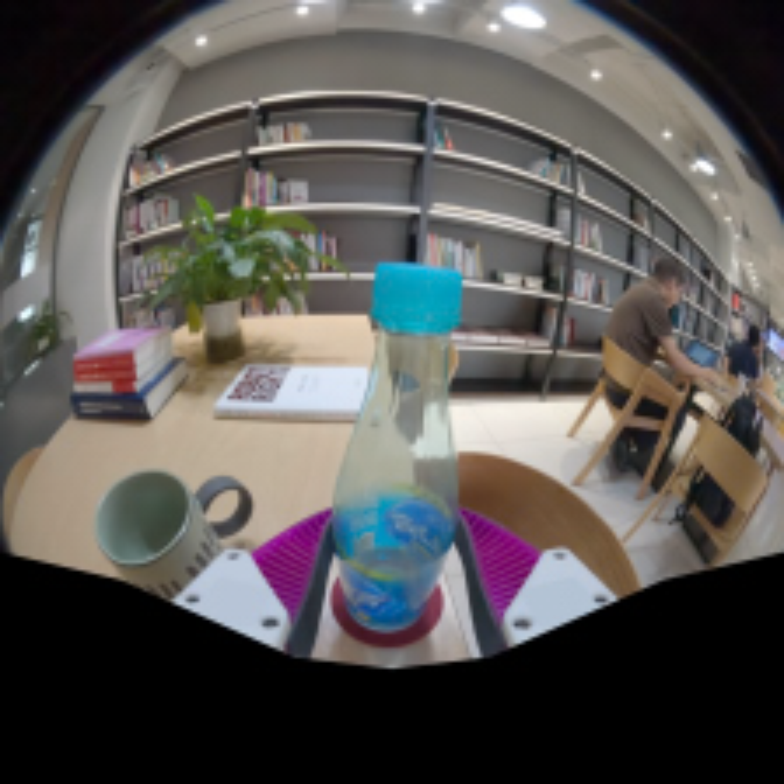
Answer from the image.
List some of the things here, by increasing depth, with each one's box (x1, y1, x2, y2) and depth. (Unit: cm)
- wooden chair: [458, 452, 640, 595]; 34.8 cm
- green potted plant: [144, 196, 350, 360]; 43.0 cm
- white book: [214, 364, 368, 420]; 45.7 cm
- wooden chair: [567, 336, 690, 500]; 103.5 cm
- stacked book: [242, 168, 308, 206]; 138.3 cm
- gray bookshelf: [116, 91, 732, 396]; 165.7 cm
- stacked book: [424, 234, 483, 280]; 177.8 cm
- stacked book: [452, 326, 550, 350]; 200.3 cm

